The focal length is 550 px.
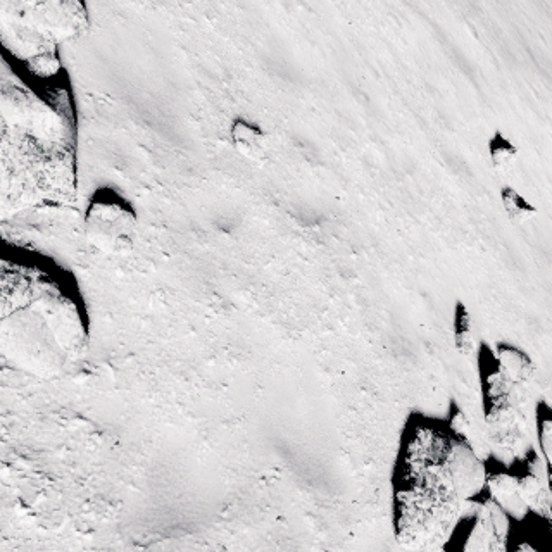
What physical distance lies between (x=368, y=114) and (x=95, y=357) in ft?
20.8

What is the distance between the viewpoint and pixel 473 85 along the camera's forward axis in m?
12.3

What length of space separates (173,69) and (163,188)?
1.63m

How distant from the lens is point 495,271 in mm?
10222

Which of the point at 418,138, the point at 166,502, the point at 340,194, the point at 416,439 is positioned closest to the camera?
the point at 166,502

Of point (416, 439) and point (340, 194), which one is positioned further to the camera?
point (340, 194)

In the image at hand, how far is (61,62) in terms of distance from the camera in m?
5.50

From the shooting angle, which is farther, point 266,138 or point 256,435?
point 266,138

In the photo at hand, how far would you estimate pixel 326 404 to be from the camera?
6228 mm

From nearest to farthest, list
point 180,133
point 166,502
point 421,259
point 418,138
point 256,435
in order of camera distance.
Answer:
1. point 166,502
2. point 256,435
3. point 180,133
4. point 421,259
5. point 418,138

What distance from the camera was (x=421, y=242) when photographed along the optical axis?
29.2 ft

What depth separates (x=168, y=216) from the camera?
5700mm

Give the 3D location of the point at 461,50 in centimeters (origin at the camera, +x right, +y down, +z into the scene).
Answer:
(386, -465, 1249)

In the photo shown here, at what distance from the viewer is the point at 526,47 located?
15279 millimetres

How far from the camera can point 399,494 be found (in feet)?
20.8

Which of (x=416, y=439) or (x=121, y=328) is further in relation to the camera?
(x=416, y=439)

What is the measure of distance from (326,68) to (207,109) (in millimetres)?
2884

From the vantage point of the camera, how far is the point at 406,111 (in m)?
10.0

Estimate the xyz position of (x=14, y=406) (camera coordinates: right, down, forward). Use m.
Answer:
(-1.97, 0.99, 3.97)

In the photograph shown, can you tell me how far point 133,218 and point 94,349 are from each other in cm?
135

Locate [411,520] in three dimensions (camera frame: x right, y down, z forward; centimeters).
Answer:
(155, 284, 620)

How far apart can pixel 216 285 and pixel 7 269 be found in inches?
85.0

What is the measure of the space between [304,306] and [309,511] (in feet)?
7.65
